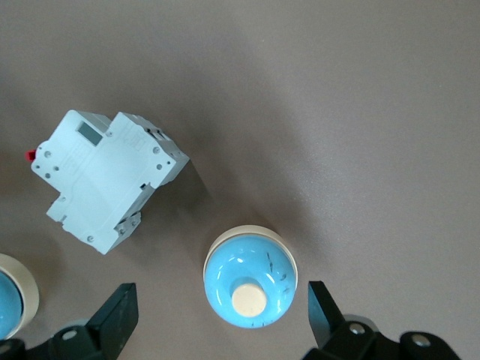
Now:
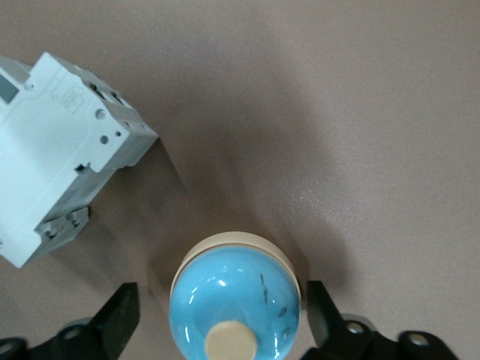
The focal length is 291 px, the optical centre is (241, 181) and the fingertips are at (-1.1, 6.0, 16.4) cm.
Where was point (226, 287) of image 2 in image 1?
[243, 263]
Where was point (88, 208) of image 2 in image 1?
[140, 213]
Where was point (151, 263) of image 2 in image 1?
[187, 249]
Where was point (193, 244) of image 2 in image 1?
[218, 235]
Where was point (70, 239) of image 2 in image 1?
[128, 235]
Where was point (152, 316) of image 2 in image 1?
[191, 286]
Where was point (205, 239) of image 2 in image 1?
[226, 231]
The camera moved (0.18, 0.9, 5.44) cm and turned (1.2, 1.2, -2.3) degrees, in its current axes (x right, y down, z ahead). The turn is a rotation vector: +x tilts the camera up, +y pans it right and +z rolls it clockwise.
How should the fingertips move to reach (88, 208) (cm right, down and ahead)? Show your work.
Match in image 1: (140, 213)
Lens distortion: small
Without the rotation = (140, 213) rotated by (-1.2, -1.2, 2.3) degrees = (132, 215)
Disparity in x = 132 − 88 = 44 px
Pixels from centre = 132 − 241 = -109 px
Depth = (focal length × move right − pixels from centre × move ahead) ÷ disparity = (291 × 0.18 − (-109) × 5.44) ÷ 44 = (52.38 − (-592.96)) ÷ 44 = 645.34 ÷ 44 = 14.7 cm
Right of the camera = (x − centre x) × depth ÷ focal length = (88 − 241) × 14.7 ÷ 291 = -7.7 cm
Down from the camera = (y − centre y) × depth ÷ focal length = (208 − 181) × 14.7 ÷ 291 = 1.4 cm
Offset = (right, down, depth) − fingertips = (-7.7, 1.4, 14.7) − (-1.1, 6.0, 16.4) = (-6.6, -4.6, -1.7) cm
Would closing now pinch that exact spot? no
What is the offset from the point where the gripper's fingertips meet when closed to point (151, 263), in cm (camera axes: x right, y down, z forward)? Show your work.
Match in image 1: (187, 249)
Lens distortion: small
Without the rotation = (187, 249) rotated by (-1.2, -1.2, 2.3) degrees = (178, 253)
Disparity in x = 178 − 151 = 27 px
Pixels from centre = 178 − 241 = -63 px
Depth = (focal length × move right − pixels from centre × move ahead) ÷ disparity = (291 × 0.18 − (-63) × 5.44) ÷ 27 = (52.38 − (-342.72)) ÷ 27 = 395.1 ÷ 27 = 14.6 cm
Right of the camera = (x − centre x) × depth ÷ focal length = (151 − 241) × 14.6 ÷ 291 = -4.5 cm
Down from the camera = (y − centre y) × depth ÷ focal length = (263 − 181) × 14.6 ÷ 291 = 4.1 cm
Offset = (right, down, depth) − fingertips = (-4.5, 4.1, 14.6) − (-1.1, 6.0, 16.4) = (-3.4, -1.9, -1.8) cm
Would closing now pinch that exact spot? no
